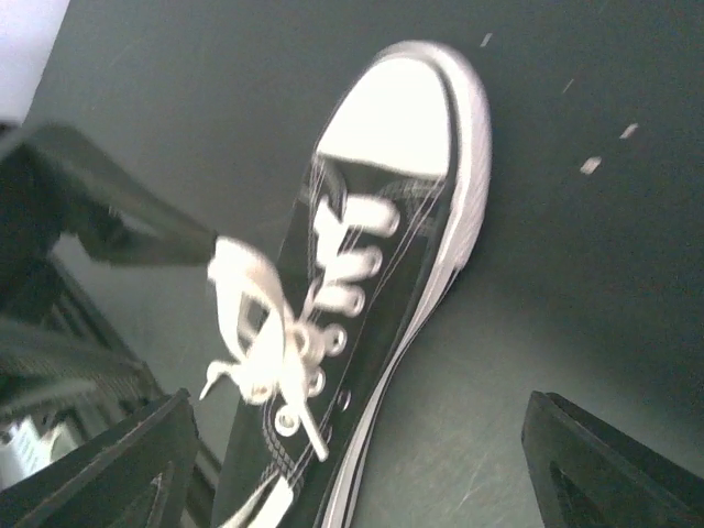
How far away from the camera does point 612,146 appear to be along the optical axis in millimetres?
164

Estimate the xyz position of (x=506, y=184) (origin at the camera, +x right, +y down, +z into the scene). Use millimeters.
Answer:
(68, -35, 184)

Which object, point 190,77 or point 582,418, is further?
point 190,77

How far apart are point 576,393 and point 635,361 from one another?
23mm

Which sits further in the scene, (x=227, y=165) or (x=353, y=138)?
(x=227, y=165)

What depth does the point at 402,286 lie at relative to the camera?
16.9 cm

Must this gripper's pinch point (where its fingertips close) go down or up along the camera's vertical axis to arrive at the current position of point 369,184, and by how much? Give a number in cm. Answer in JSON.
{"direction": "up", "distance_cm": 6.5}

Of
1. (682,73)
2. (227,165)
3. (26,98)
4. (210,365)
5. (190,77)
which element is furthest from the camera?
(26,98)

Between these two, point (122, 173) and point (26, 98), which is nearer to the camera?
point (122, 173)

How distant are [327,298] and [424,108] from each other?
0.269 ft

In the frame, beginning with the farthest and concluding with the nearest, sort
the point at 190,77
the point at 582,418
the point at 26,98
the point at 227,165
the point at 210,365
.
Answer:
the point at 26,98 > the point at 190,77 > the point at 227,165 > the point at 210,365 > the point at 582,418

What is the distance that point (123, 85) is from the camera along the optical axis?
389mm

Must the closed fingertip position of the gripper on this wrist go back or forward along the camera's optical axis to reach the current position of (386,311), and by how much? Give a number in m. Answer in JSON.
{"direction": "forward", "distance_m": 0.076}

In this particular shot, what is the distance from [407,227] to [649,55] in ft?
0.367

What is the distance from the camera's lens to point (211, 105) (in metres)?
0.309

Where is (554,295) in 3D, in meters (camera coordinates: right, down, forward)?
(0.081, 0.012, 0.168)

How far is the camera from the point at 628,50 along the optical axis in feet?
0.542

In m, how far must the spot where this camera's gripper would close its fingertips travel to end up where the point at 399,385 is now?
0.106

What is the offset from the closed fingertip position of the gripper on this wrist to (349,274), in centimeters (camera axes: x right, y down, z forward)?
(-0.2, -3.0, 6.5)

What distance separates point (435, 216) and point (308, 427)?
0.091 metres

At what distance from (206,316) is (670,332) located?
0.793 ft

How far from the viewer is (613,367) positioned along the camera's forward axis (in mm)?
153

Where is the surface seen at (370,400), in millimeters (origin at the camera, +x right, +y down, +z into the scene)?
(10, 57, 182)

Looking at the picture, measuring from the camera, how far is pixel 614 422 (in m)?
0.151

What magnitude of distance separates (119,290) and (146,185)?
0.285 feet

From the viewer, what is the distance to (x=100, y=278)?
36.0 cm

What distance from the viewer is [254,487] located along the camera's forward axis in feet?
0.616
